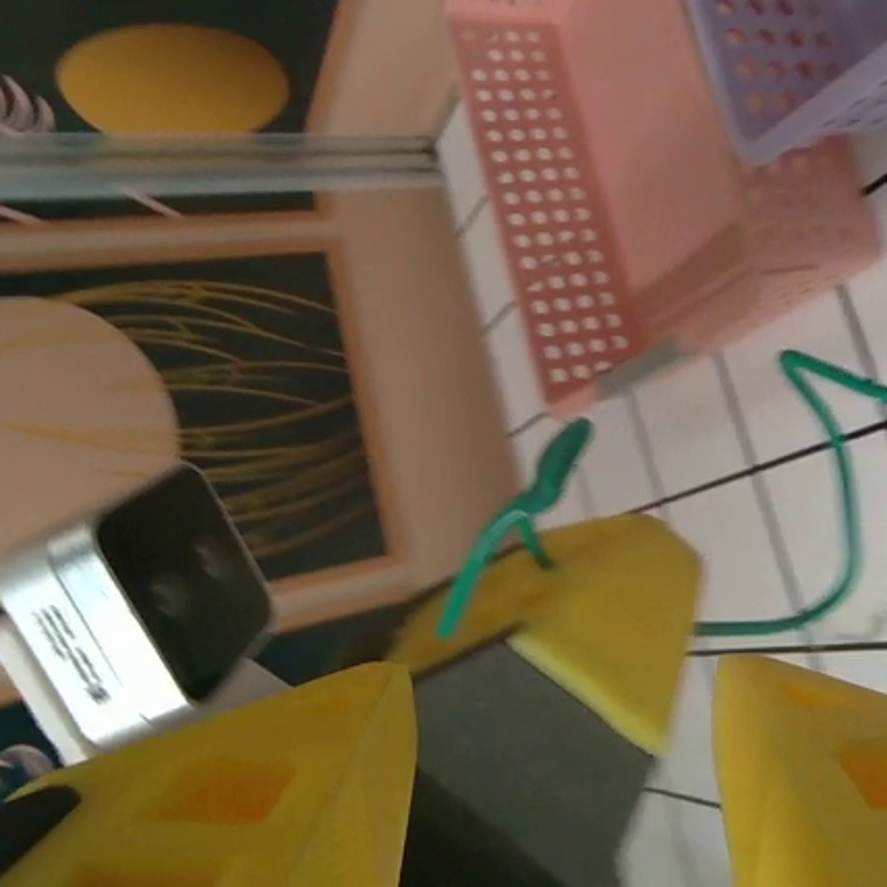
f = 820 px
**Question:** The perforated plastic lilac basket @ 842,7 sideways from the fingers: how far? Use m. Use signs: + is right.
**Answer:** 0.128

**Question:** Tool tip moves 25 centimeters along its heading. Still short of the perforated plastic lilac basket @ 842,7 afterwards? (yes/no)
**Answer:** yes

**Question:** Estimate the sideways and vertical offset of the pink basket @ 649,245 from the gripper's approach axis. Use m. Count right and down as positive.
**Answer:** [0.062, 0.070]

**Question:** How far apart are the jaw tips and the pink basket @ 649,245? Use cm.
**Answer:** 44.3

